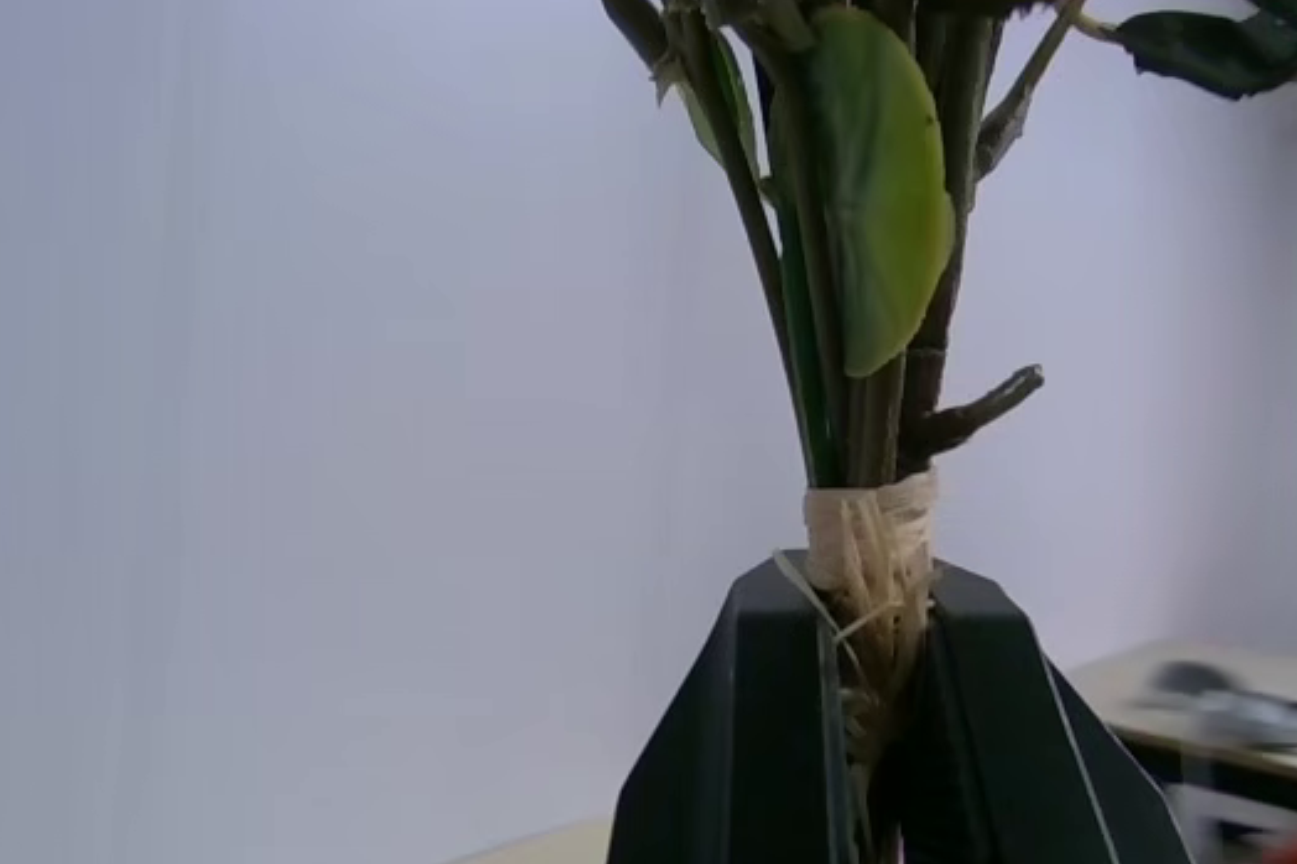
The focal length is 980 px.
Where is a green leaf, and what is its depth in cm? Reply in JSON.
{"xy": [879, 184], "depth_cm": 7.5}
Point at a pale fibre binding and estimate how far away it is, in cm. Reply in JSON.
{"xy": [870, 553], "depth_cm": 7.8}
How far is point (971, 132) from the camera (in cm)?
8.0
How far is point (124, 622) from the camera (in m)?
0.444
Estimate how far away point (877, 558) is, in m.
0.078
